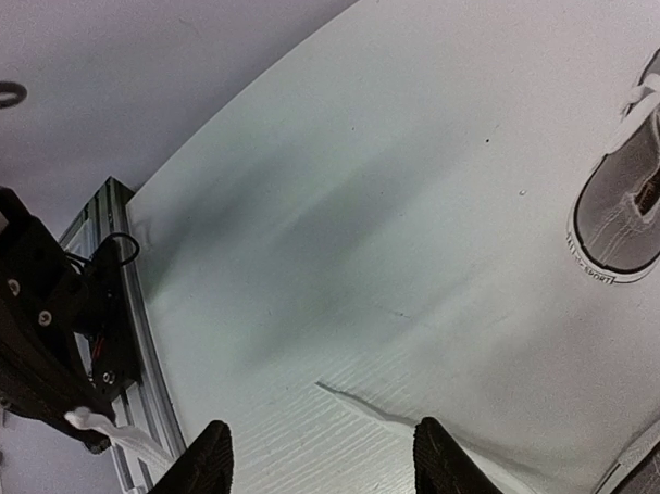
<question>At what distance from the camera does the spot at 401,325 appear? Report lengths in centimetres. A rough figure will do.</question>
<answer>24 centimetres.</answer>
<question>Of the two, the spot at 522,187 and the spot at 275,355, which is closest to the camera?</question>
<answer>The spot at 522,187.</answer>
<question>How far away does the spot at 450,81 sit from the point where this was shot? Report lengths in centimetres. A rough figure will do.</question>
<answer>30 centimetres.</answer>
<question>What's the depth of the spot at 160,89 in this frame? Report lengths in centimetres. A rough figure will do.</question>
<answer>40 centimetres.</answer>
